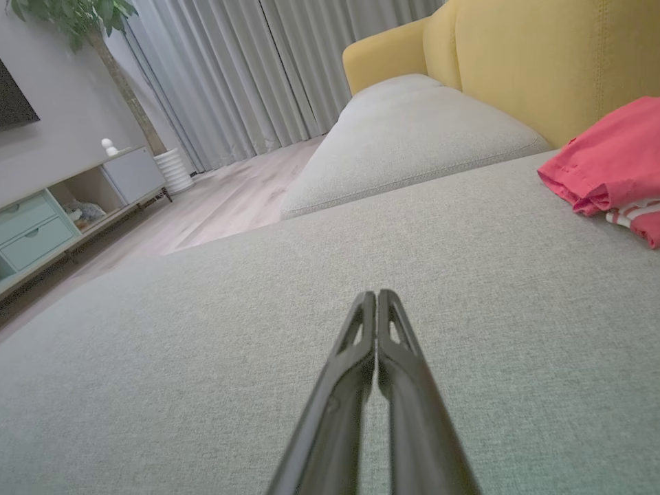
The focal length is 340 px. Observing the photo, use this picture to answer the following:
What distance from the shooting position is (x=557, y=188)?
294 millimetres

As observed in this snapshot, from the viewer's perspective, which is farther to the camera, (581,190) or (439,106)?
(439,106)

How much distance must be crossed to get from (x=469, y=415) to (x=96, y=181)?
3025 mm

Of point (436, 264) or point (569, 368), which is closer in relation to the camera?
point (569, 368)

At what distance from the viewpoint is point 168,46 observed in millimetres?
3600

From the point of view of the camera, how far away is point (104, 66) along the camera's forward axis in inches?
126.92

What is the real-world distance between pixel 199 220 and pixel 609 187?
233.1 cm

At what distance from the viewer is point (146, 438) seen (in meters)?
0.227

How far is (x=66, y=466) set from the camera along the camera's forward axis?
0.769 feet

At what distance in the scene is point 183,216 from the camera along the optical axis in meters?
2.539

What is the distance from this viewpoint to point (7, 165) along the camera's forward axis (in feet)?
7.499

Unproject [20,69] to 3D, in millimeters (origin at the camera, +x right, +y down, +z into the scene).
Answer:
(-2086, -1198, 2534)

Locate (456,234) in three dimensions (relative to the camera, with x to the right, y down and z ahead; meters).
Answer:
(0.111, -0.011, 0.288)

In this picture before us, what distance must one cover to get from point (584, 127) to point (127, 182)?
2.911 m

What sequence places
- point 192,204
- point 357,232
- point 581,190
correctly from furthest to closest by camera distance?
point 192,204
point 357,232
point 581,190

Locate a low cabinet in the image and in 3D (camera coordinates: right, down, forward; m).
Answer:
(36, 227), at (-1.602, -0.107, 2.027)

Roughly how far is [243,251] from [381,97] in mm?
1391

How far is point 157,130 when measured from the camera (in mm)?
3510
